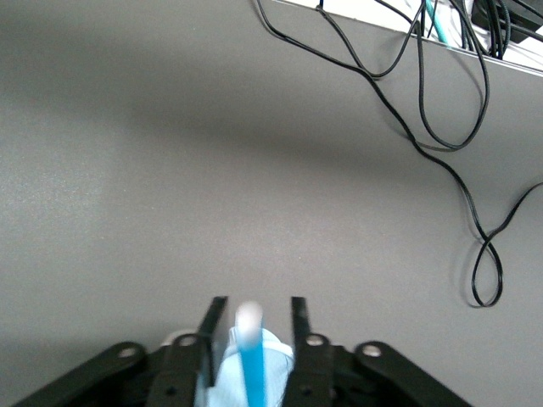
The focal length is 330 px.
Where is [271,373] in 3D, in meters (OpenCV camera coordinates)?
(-0.002, 0.147, 0.284)

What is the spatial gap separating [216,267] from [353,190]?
0.535ft

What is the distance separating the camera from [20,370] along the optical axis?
0.26 m

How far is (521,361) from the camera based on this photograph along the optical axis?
0.35 m

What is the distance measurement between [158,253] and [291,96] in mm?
216

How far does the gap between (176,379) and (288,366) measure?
22.0cm

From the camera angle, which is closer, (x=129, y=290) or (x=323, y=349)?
(x=323, y=349)

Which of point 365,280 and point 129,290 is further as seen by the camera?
point 365,280

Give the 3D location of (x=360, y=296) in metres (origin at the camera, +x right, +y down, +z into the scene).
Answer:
(0.086, 0.091, 0.327)

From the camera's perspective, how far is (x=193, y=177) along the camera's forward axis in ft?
1.05

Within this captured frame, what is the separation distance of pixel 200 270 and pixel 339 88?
0.830 feet

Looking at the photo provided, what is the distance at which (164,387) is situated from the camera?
0.286 feet

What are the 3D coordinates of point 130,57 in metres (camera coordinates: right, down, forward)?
(-0.147, -0.152, 0.334)

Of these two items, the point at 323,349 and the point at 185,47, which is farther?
the point at 185,47

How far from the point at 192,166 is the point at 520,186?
39.0 cm

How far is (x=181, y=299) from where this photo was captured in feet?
0.96

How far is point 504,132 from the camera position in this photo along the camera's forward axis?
412mm

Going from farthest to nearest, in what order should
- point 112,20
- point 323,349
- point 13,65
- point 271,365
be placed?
point 112,20, point 13,65, point 271,365, point 323,349

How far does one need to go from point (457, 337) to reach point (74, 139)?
0.43m

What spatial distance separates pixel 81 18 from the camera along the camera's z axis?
0.33m

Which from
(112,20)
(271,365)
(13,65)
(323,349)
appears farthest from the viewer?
(112,20)

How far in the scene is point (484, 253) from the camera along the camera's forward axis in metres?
0.37

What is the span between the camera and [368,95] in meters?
0.38
